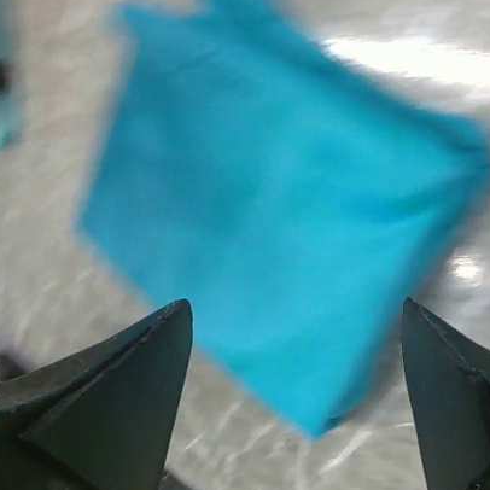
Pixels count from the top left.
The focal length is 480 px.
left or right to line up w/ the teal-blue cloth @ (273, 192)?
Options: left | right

left

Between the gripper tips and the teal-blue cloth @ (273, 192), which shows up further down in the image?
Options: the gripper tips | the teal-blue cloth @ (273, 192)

the gripper tips

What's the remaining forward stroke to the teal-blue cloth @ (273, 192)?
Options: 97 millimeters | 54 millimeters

97 millimeters

